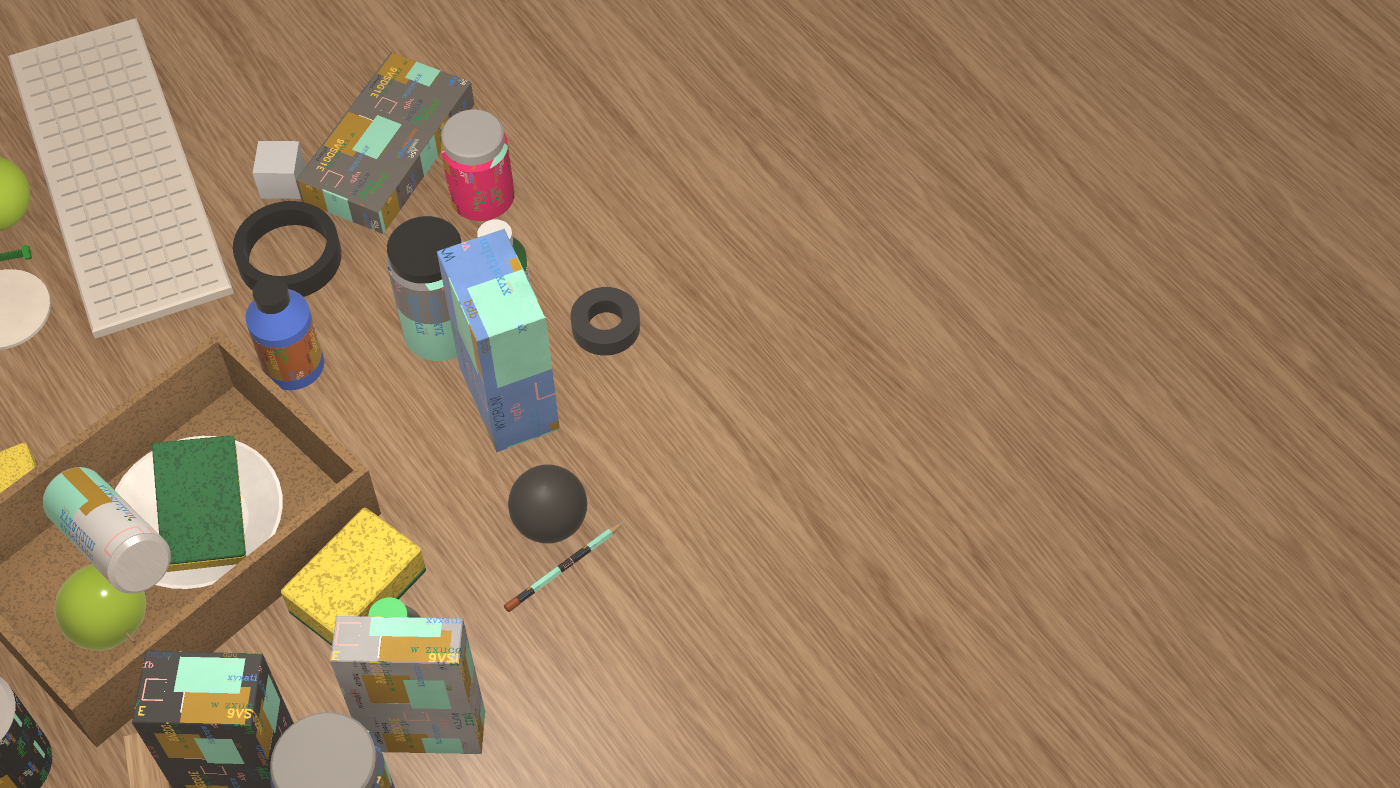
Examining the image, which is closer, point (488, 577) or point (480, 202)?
point (488, 577)

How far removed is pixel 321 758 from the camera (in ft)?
4.855

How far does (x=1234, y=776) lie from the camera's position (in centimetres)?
160.1

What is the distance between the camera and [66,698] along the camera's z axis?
1561mm

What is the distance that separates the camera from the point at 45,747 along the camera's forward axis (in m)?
1.593

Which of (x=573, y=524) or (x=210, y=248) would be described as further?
(x=210, y=248)

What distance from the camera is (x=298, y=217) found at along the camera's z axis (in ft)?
6.189

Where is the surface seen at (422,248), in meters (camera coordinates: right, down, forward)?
(-0.236, -0.124, 1.715)

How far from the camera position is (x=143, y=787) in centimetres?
157.4

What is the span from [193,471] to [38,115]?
19.54 inches

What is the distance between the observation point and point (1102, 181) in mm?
1920

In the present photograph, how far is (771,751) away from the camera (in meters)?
1.614

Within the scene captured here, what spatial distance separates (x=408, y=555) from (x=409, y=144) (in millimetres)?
441

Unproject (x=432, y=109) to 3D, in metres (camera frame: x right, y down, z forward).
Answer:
(-0.256, -0.272, 1.927)

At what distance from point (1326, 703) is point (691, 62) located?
86.0cm

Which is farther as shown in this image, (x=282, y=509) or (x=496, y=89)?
(x=496, y=89)

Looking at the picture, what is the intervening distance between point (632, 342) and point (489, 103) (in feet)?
1.048
